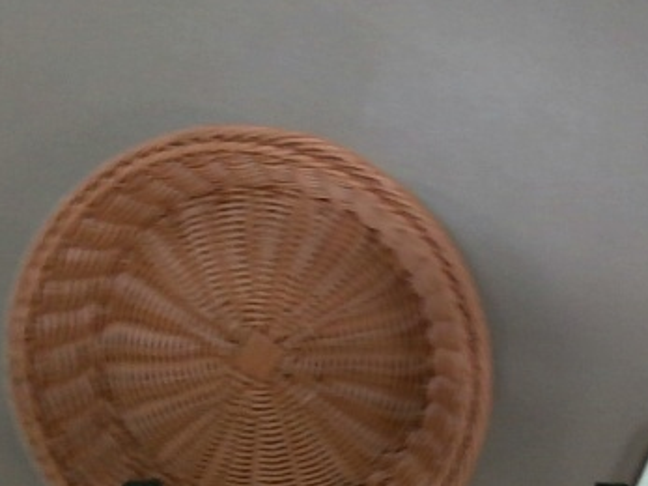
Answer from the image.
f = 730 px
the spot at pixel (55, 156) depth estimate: 0.508m.
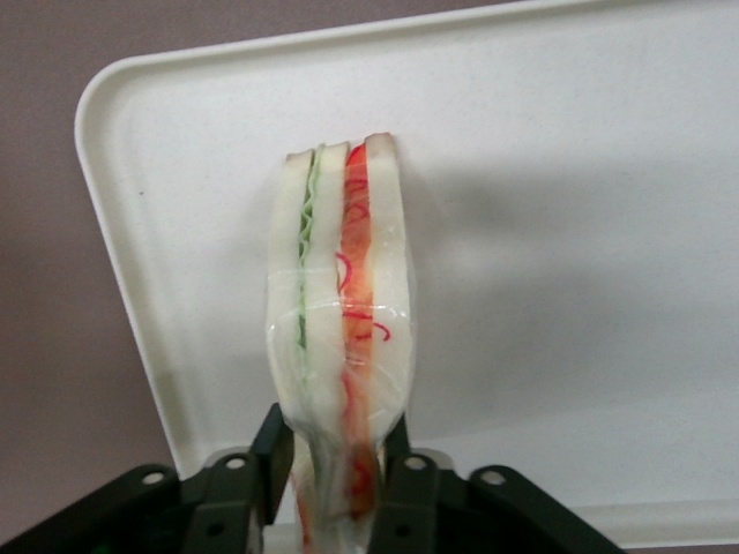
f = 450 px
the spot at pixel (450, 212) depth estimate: 0.199m.
